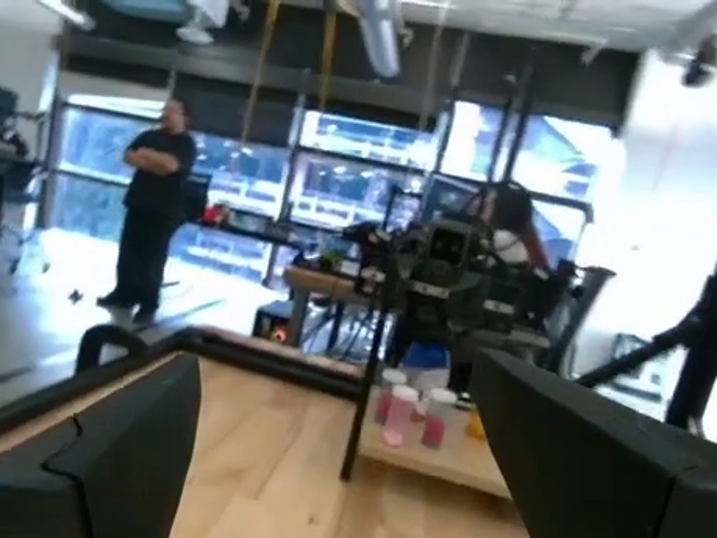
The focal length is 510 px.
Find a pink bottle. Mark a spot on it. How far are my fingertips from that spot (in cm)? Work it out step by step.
Where the fingertips would meet: pixel (338, 375), depth ≈ 11.0 cm
Pink bottle: pixel (405, 396), depth ≈ 52.6 cm
Ahead = object depth − fingertip depth = 52.6 − 11.0 = 41.6 cm
Right of the fingertips ≈ 10.9 cm
Down from the fingertips ≈ 9.5 cm
Distance = √(ahead² + right² + down²) = √(41.6² + 10.9² + 9.5²) = 44.0 cm
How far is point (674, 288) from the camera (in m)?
3.64
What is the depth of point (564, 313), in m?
2.06
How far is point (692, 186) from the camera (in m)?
3.55
